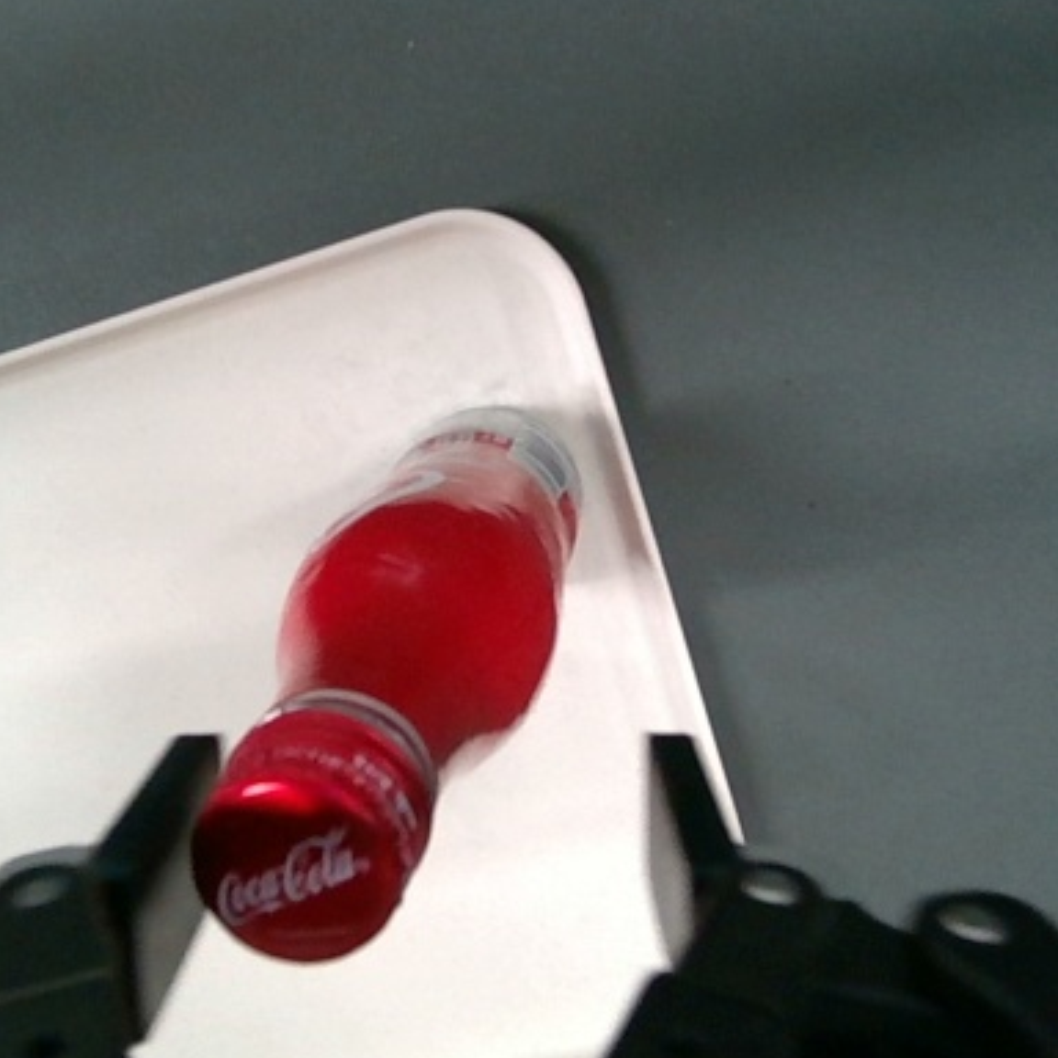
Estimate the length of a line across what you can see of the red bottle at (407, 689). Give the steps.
Actual span ≈ 3.9 cm
Endpoints: (281, 627), (491, 731)
Span in the image = sqrt((491 - 281)^2 + (731 - 627)^2) = 234 px
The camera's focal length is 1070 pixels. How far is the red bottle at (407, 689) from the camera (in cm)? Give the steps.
Depth = focal length * actual span / span in the image = 1070 * 3.9 / 234 = 17.8 cm
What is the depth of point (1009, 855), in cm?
30.6
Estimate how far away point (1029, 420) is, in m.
0.286
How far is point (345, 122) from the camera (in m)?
0.291
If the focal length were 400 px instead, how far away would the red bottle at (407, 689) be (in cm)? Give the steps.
Depth = focal length * actual span / span in the image = 400 * 3.9 / 234 = 6.7 cm
